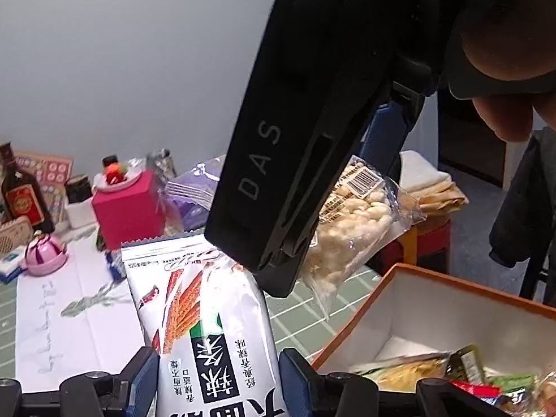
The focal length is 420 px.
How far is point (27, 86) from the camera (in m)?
0.874
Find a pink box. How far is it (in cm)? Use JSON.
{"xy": [130, 215], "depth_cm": 80.1}
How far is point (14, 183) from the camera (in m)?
0.935
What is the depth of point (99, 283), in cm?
75.8
